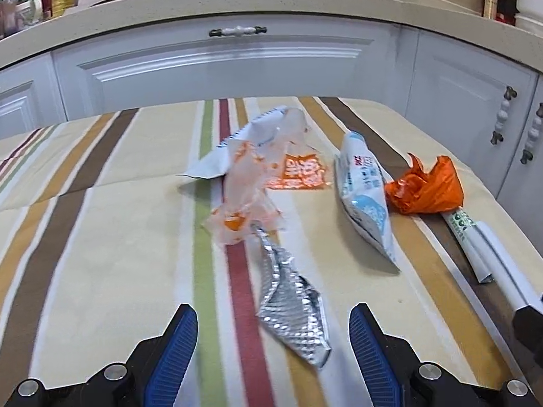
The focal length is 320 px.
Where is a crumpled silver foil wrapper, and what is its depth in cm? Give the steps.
Location: (291, 306)
Edges: (258, 302), (317, 291)
Apparent size = √((317 - 258)² + (302 - 291)²) = 60 px
Real size ≈ 2.9 cm
Distance = focal length · real size / apparent size = 320 · 2.9 / 60 = 15.5 cm
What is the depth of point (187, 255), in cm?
18.6
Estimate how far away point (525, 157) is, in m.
0.412
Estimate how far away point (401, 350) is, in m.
0.087
